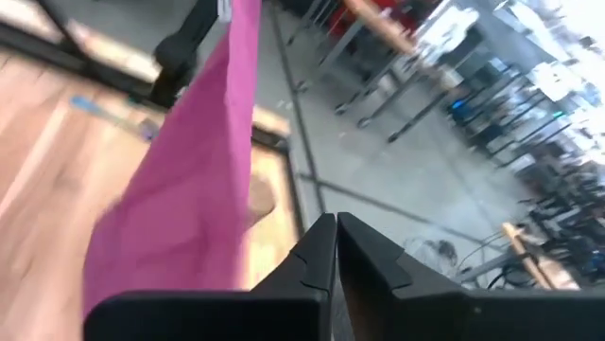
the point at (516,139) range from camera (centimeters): 565
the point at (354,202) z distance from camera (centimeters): 264
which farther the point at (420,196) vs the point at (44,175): point at (420,196)
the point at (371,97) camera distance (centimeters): 452
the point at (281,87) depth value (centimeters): 317
